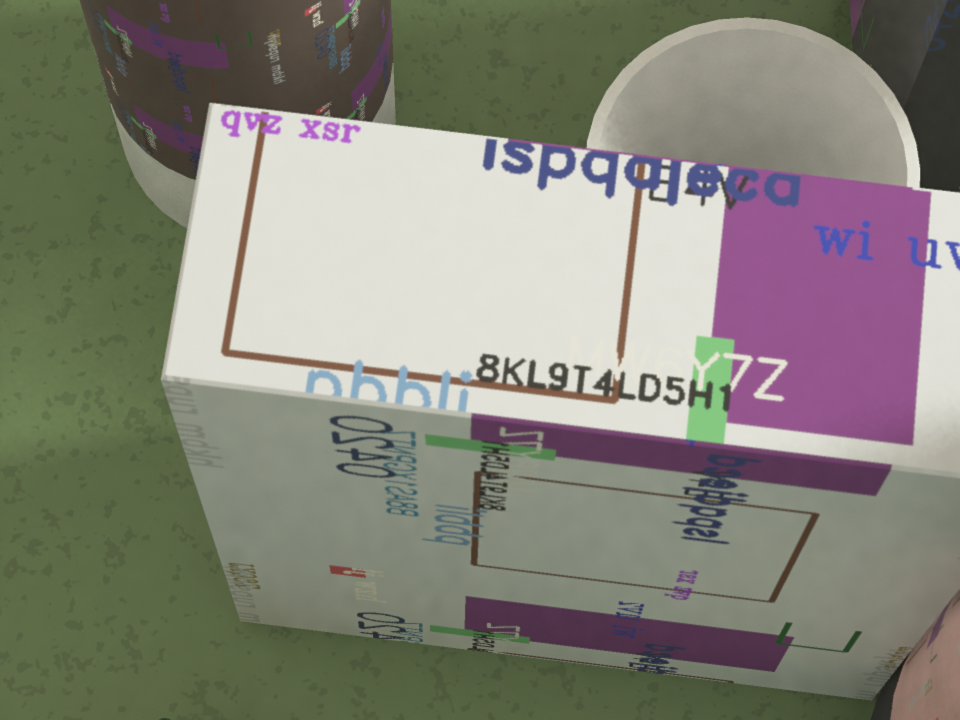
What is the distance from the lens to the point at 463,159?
1.604 feet

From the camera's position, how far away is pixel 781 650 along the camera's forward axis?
2.016 ft

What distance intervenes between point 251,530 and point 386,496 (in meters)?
0.052

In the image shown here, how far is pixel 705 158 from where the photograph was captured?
26.66 inches

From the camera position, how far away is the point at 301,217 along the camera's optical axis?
1.589 feet

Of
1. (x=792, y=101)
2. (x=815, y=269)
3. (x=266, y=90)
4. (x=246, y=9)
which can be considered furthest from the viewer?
(x=792, y=101)

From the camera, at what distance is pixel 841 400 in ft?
1.555

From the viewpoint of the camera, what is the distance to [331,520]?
1.816ft

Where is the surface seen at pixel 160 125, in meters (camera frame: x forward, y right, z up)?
(0.631, -0.079, 0.058)

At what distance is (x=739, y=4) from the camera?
2.359 feet

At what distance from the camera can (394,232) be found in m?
0.484

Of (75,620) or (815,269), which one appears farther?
(75,620)

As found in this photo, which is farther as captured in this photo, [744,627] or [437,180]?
[744,627]

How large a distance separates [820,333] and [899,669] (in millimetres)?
174

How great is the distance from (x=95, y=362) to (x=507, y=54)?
0.471 feet

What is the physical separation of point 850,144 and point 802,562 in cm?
14.6

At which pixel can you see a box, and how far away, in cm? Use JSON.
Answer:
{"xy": [571, 400], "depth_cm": 47.3}

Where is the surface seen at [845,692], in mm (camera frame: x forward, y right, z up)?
(649, 93, -85)
